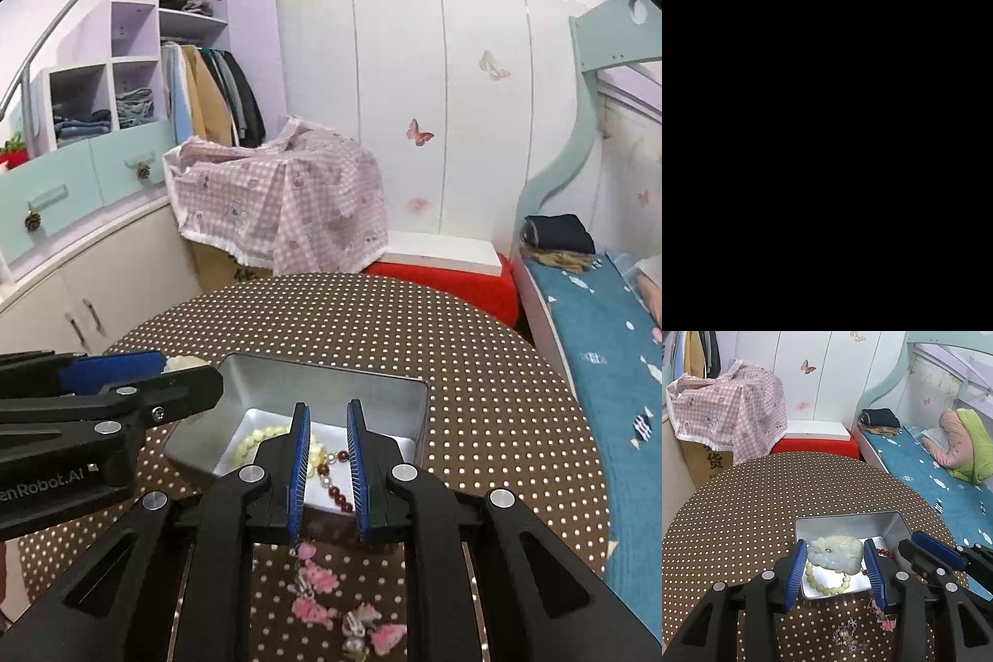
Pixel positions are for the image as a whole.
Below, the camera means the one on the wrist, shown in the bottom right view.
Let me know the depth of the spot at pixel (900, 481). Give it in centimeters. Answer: 39.9 centimeters
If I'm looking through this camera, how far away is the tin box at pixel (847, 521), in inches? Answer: 8.6 inches
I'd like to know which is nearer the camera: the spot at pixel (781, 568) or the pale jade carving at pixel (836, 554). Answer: the spot at pixel (781, 568)
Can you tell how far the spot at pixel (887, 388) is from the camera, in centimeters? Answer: 126.7 centimeters
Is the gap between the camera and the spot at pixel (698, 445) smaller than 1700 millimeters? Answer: yes
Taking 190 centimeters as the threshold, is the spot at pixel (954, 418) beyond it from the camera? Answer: no
